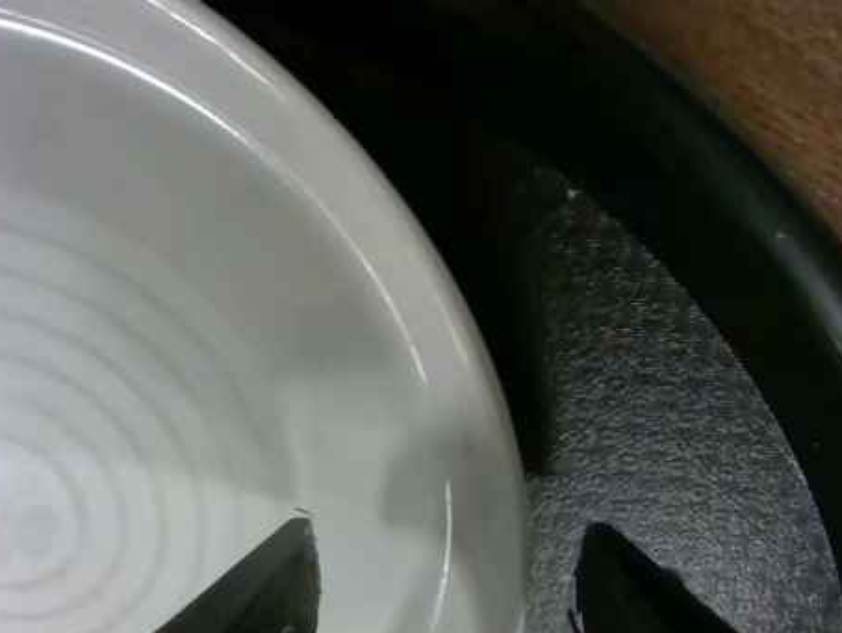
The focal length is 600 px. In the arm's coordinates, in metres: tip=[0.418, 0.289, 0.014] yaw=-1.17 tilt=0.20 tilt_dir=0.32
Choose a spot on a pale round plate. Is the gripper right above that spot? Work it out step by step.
Pale round plate: pixel (175, 355)
Going straight down, the gripper lands at: (445, 518)
Offset right in the image ~ -0.047 m
Offset up in the image ~ 0.028 m
Image right, in the arm's axes = (cos(yaw), sin(yaw)) = (cos(-1.17), sin(-1.17)) = (0.390, -0.921)
Image up, in the arm's axes = (-sin(yaw), cos(yaw)) = (0.921, 0.390)
Move = offset right * image right + offset up * image up = -0.047 * (0.390, -0.921) + 0.028 * (0.921, 0.390) = (0.007, 0.054) m
New position = tip + move = (0.418, 0.289) + (0.007, 0.054) = (0.425, 0.343) m
Length of the move = sqrt(0.007**2 + 0.054**2) = 0.054 m
Lined up (within 0.02 m)? 0.054 >= 0.02, so no
